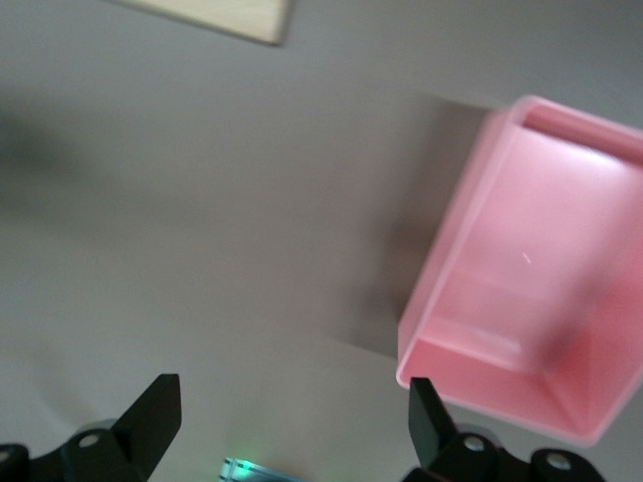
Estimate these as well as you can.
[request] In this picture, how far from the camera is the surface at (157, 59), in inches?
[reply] Depth: 17.4 in.
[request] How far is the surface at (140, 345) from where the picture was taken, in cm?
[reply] Its depth is about 57.2 cm.
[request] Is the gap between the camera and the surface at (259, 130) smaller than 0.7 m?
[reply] Yep.
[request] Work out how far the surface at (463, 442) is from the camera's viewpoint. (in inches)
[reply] It's roughly 4.1 in from the lens.
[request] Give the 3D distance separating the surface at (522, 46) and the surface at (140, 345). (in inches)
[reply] approx 24.5 in
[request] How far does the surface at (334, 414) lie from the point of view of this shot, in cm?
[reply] Maybe 58.1 cm.
